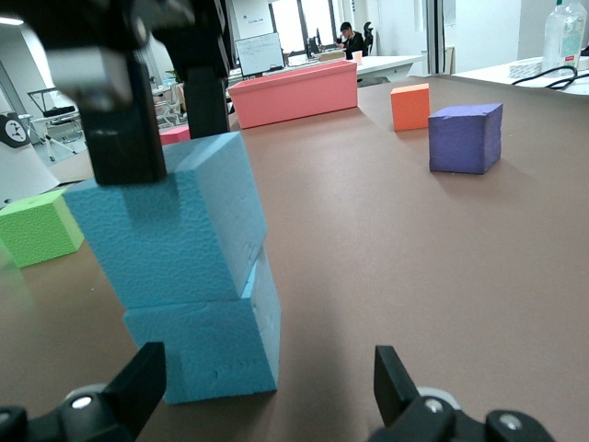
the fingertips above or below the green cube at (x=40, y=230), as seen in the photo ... Below
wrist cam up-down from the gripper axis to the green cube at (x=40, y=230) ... 26 mm up
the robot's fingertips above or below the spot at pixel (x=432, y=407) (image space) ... Above
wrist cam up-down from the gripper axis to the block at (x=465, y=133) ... 127 mm up
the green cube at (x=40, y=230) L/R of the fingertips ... Left
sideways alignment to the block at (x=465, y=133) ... 186 mm to the right
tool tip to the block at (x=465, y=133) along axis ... 214 mm
